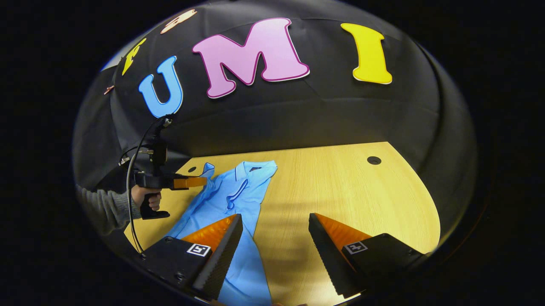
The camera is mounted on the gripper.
Can you see the table? Return a boolean. Answer: true
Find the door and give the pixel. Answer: door not visible
I need the actual distance from the point at [362, 93] to the point at [309, 243], not the on-screen one. In cm, please. No need to be exact. Digits only. Answer: 51
How far away from the viewer does the point at [212, 139] sit (cm)? No need to be exact. Digits only. Answer: 59
